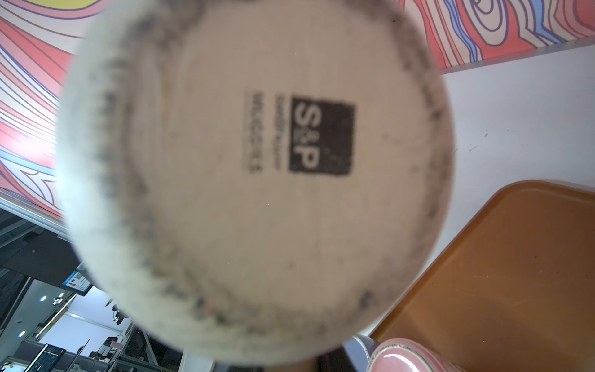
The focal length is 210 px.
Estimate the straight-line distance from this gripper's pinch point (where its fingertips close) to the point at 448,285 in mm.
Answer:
316

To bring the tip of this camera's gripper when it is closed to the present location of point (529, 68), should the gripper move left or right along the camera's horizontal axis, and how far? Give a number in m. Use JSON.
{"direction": "right", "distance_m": 0.441}

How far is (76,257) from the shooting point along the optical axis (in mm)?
700

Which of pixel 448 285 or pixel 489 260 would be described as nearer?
pixel 489 260

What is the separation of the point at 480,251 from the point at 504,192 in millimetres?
87

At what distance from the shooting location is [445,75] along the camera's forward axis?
1.790 ft

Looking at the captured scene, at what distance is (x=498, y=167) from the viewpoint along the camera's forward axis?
1.071 ft

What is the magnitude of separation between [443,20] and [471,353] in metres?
0.62

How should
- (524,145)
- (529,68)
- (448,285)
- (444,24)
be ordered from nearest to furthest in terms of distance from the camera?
(448,285)
(524,145)
(529,68)
(444,24)

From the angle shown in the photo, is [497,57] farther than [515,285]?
Yes

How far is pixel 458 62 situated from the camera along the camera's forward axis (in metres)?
0.54

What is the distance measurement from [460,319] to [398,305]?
0.08m

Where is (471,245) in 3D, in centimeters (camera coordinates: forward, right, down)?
(29.6, 26.7, 8.0)

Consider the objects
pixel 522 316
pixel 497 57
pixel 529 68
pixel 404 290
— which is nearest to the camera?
pixel 404 290

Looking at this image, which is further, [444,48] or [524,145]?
[444,48]

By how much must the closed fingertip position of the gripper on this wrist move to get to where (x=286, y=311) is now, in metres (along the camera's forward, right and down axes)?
(-0.046, 0.001, -0.023)

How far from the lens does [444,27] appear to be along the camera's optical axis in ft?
1.64

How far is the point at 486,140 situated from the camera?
1.195ft

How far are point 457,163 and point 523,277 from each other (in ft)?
0.68

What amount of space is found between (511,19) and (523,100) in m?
0.17

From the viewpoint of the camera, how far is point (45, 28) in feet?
1.68

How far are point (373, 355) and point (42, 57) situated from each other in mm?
905

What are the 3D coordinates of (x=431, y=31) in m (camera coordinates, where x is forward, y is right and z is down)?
(0.532, 0.376, -0.369)

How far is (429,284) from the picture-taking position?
313 mm

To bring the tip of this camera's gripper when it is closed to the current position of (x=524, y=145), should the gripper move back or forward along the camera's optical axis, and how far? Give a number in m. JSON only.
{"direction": "forward", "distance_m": 0.221}

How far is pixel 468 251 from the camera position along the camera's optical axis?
0.30 m

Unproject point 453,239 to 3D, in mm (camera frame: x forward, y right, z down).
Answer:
(311, 252, 75)
